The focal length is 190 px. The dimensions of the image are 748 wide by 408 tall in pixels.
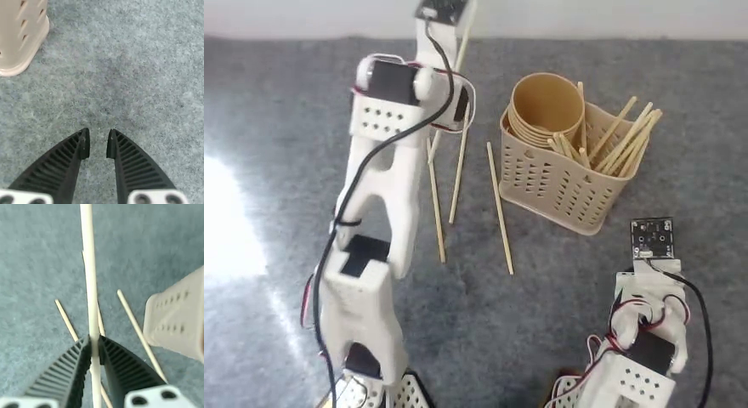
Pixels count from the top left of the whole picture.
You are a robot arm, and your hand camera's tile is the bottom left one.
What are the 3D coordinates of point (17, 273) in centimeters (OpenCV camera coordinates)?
(-12.0, -4.6, 28.1)

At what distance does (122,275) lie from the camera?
0.278m

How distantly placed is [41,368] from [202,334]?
218 millimetres

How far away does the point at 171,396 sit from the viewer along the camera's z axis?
0.244 feet

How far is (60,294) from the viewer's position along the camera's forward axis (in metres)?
0.277

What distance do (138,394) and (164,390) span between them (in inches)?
0.42

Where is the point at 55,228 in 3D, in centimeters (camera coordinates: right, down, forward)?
(-6.8, -11.2, 28.5)

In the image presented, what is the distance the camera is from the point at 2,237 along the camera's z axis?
28.5 cm

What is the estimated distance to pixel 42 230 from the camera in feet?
0.936

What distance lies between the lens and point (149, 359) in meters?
0.267

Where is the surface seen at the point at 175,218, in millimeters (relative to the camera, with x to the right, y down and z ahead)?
(109, -130, 282)

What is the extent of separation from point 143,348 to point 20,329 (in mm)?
173

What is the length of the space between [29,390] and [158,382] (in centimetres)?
5.6

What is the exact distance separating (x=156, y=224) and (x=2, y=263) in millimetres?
231

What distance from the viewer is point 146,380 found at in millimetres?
87

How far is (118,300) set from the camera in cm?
27.5

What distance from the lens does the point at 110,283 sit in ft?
0.909

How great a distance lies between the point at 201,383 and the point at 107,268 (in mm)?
209
